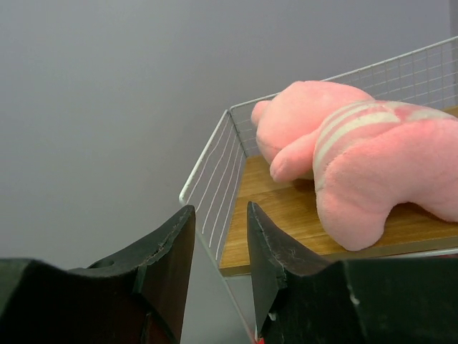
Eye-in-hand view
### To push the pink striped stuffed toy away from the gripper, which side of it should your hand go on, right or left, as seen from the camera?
Left.

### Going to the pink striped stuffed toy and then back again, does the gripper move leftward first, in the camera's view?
No.

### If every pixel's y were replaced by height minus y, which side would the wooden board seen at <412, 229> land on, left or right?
Right.

